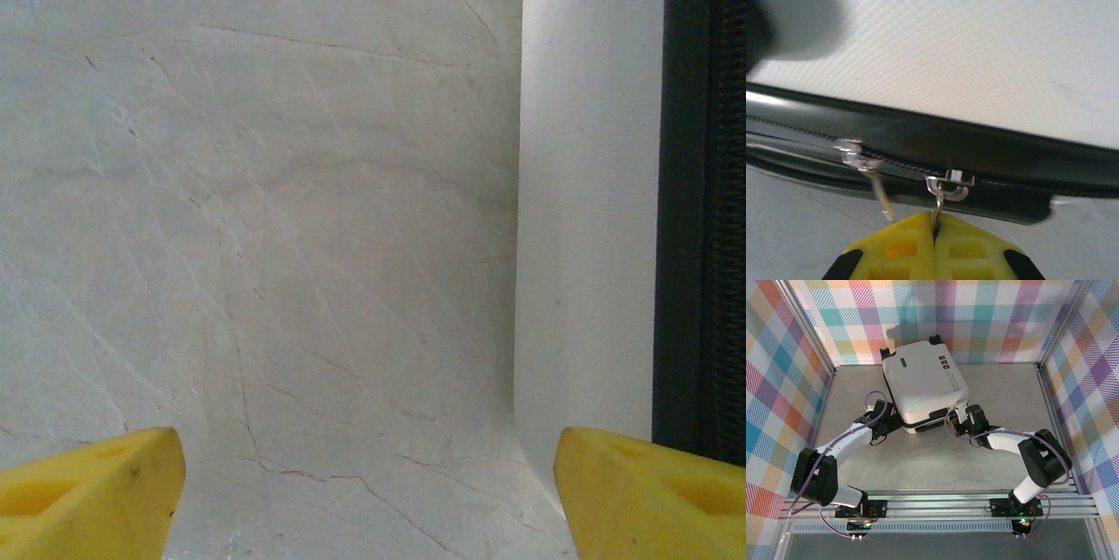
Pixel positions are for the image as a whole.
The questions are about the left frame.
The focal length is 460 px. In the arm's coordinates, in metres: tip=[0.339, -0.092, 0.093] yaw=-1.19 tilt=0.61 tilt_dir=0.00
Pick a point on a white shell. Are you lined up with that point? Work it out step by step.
White shell: at (584, 233)
Going straight down, the gripper lands at: (316, 400)
Error right in the image: about 0.066 m
Error up in the image: about 0.052 m
Image right, in the arm's axes = (cos(yaw), sin(yaw)) = (cos(-1.19), sin(-1.19)) = (0.372, -0.928)
Image up, in the arm's axes = (-sin(yaw), cos(yaw)) = (0.928, 0.372)
Move = error right * image right + error up * image up = 0.066 * (0.372, -0.928) + 0.052 * (0.928, 0.372) = (0.073, -0.042) m
Goal = tip + move = (0.339, -0.092) + (0.073, -0.042) = (0.412, -0.134) m
Distance to move = sqrt(0.073^2 + (-0.042)^2) = 0.084 m
Lined up (within 0.02 m)? 0.084 >= 0.02, so no
